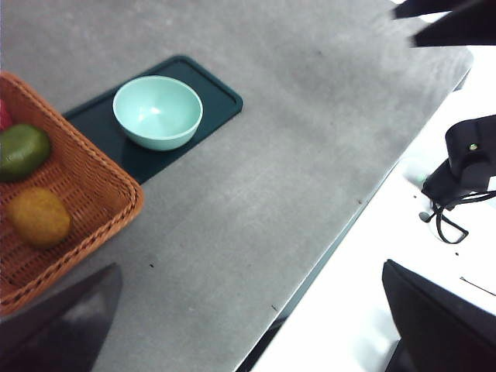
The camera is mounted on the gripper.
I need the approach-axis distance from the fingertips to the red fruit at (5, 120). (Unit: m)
0.329
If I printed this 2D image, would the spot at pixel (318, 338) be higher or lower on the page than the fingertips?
Lower
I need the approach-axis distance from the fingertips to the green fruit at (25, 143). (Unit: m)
0.305
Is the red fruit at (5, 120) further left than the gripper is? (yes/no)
Yes
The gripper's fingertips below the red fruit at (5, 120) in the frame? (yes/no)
Yes
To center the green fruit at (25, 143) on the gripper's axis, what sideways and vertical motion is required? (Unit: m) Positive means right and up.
-0.272, -0.028
